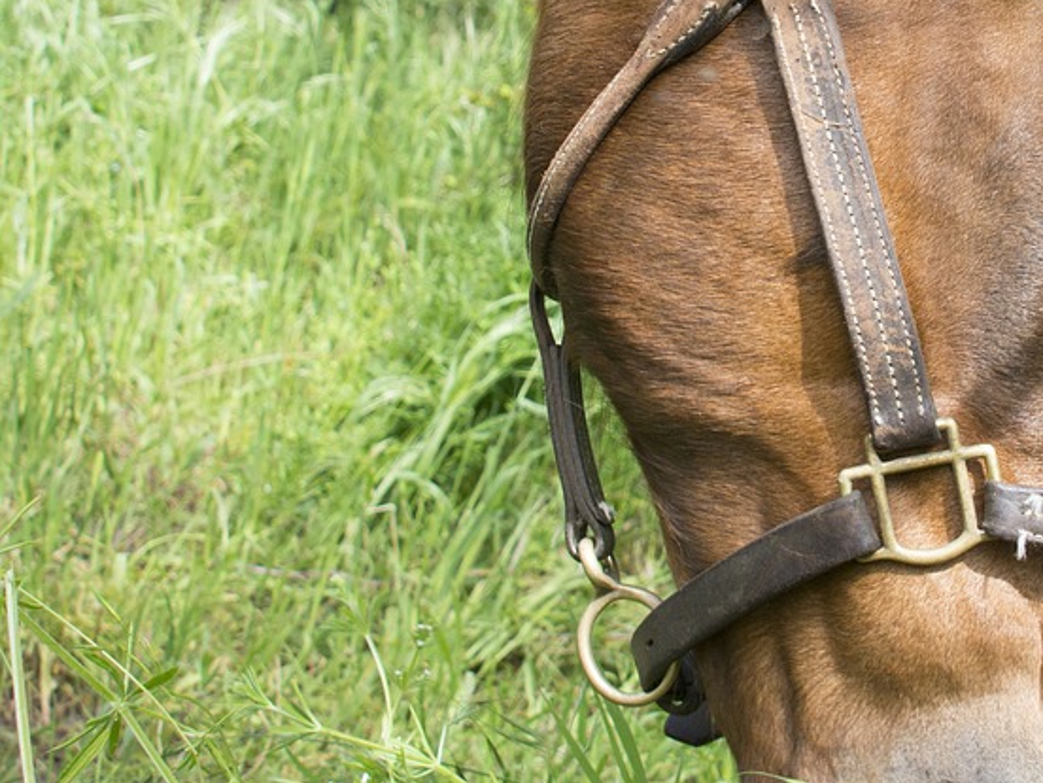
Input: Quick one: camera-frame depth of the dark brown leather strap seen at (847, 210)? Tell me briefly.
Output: The depth is 73.2 cm.
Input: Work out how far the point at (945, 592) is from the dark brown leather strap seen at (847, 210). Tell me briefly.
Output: About 13.1 cm, straight-line.
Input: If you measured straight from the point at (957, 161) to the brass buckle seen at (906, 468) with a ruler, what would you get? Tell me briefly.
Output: That's roughly 10.5 cm.
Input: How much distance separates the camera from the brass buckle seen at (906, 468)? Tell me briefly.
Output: 72.6 cm.
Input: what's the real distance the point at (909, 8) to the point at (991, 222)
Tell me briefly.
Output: That's roughly 7.9 cm.
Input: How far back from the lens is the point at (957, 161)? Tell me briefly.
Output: The depth is 74.1 cm.
